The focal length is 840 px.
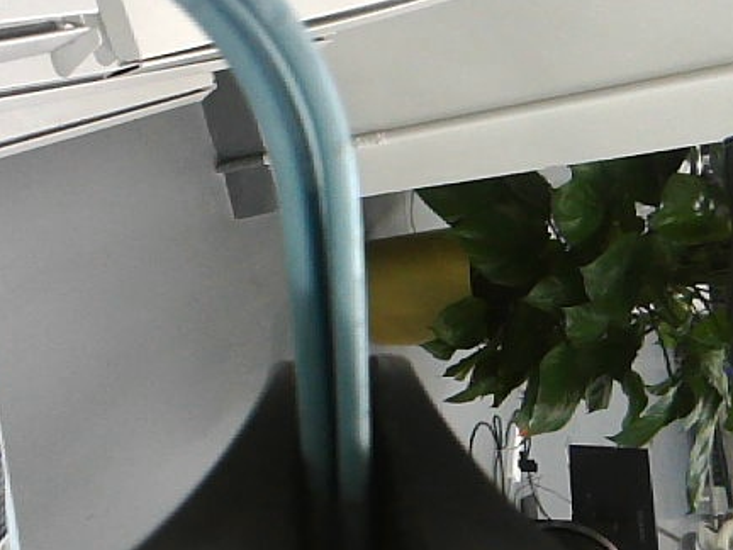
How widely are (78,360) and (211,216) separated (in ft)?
1.397

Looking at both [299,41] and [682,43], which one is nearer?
[299,41]

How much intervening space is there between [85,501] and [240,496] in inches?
52.10

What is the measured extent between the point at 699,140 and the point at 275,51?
123.3 centimetres

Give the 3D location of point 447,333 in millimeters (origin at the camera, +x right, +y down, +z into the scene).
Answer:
(169, 122, 1777)

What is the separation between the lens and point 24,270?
1220mm

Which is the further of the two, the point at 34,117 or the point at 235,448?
the point at 34,117

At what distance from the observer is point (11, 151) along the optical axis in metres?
1.095

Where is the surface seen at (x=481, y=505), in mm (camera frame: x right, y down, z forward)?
(10, 20, 77)

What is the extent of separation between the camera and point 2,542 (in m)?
0.236

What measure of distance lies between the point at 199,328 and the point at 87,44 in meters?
1.153

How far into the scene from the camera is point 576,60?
4.100 ft

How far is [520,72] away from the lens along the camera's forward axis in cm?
129.1

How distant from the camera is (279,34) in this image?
88 mm

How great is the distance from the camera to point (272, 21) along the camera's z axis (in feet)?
0.288

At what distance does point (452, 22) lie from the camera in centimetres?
130.4

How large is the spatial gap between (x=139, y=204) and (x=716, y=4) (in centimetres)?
96.0

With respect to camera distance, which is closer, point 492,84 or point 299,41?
point 299,41

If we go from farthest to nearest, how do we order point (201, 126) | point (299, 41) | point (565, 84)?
point (201, 126) → point (565, 84) → point (299, 41)

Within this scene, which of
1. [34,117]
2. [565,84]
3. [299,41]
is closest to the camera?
[299,41]

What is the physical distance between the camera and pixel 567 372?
1.706m

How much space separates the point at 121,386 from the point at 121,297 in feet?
0.469

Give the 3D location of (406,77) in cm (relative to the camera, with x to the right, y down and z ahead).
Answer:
(6.7, -32.9, 137.2)
